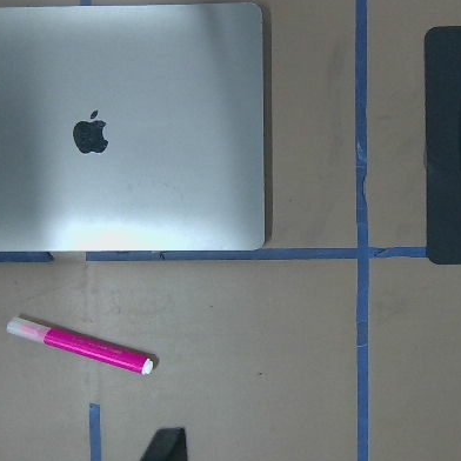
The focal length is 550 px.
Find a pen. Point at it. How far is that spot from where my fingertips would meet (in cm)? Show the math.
Where the fingertips would meet: pixel (349, 436), depth ~ 16.0 cm
Pen: pixel (86, 346), depth ~ 49.2 cm
Ahead = object depth - fingertip depth = 49.2 - 16.0 = 33.2 cm
Right of the fingertips ~ -21.2 cm
Down from the fingertips ~ 3.8 cm
Distance = sqrt(ahead**2 + right**2 + down**2) = sqrt(33.2**2 + (-21.2)**2 + 3.8**2) = 39.6 cm
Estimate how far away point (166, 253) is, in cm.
49.2
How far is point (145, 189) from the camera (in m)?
0.48
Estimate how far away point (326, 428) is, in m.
0.50
